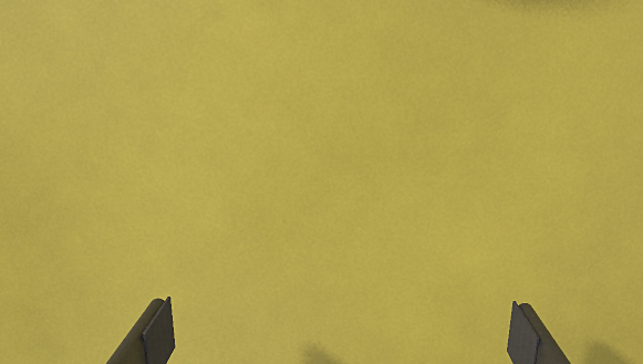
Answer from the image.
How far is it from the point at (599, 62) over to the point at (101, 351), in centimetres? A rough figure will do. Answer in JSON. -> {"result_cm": 14}
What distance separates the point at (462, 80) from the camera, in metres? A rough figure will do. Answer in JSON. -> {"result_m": 0.12}
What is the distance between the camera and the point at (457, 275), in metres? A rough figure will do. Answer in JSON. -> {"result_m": 0.13}
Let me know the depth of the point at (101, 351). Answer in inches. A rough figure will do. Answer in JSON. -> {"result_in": 6}
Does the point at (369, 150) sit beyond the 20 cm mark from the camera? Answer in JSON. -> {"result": false}
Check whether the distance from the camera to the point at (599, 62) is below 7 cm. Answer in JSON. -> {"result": false}
